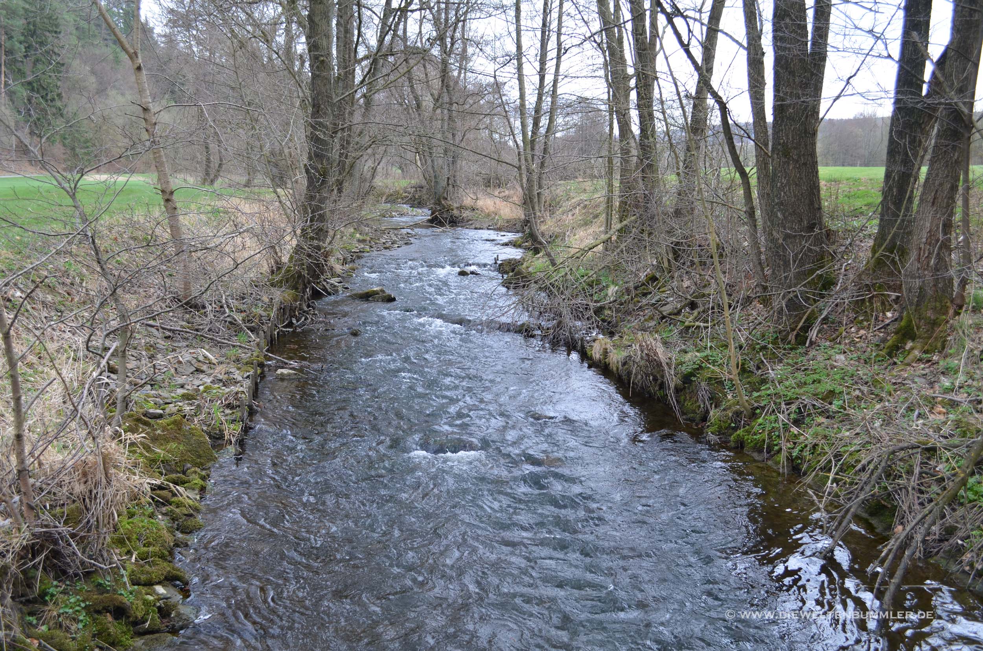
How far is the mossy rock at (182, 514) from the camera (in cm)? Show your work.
Edges: (166, 512), (194, 516)
True span ≈ 23.7 cm
Span in the image = √((194 − 166)² + (516 − 512)²) = 28 px
Focal length ≈ 600 px
Depth = focal length × true span / span in the image = 600 × 23.7 / 28 = 507.9 cm
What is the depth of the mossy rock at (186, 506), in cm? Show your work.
Edges: (171, 498), (199, 511)
True span ≈ 27.1 cm
Span in the image = √((199 − 171)² + (511 − 498)²) = 31 px
Depth = focal length × true span / span in the image = 600 × 27.1 / 31 = 524.5 cm
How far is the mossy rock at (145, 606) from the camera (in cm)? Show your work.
Edges: (143, 586), (143, 621)
True span ≈ 23.3 cm
Span in the image = 621 − 586 = 35 px
Depth = focal length × true span / span in the image = 600 × 23.3 / 35 = 399.4 cm
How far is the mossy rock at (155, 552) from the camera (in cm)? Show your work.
Edges: (136, 553), (170, 552)
True span ≈ 25.7 cm
Span in the image = √((170 − 136)² + (553 − 552)²) = 34 px
Depth = focal length × true span / span in the image = 600 × 25.7 / 34 = 453.5 cm
